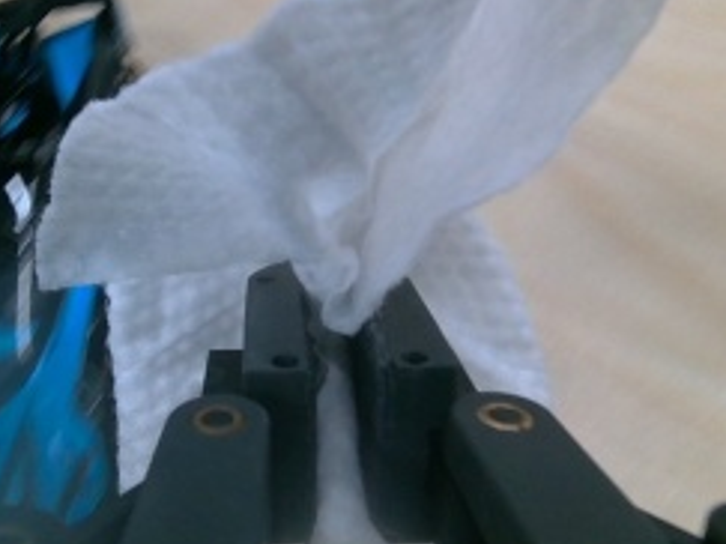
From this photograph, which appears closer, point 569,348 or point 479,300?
point 479,300

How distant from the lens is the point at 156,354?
9.8 cm

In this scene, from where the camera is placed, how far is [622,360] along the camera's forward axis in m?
0.129

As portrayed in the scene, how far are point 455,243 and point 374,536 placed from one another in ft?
0.152

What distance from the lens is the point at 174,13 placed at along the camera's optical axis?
20.2 cm

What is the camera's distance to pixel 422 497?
0.249 ft

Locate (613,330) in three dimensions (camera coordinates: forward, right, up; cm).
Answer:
(13.2, 4.7, -1.1)

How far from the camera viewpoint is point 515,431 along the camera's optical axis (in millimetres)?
67

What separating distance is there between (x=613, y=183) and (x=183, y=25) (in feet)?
0.438

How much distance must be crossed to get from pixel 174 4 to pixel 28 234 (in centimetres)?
11.2

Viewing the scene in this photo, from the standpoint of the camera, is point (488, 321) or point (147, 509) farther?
point (488, 321)

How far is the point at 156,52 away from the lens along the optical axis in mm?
193

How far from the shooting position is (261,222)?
0.327 feet

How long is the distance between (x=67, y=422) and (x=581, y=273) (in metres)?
0.103

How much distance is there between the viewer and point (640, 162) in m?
0.151

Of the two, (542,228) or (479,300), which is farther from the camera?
(542,228)

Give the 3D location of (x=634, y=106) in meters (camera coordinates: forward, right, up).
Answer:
(0.160, 0.062, 0.038)
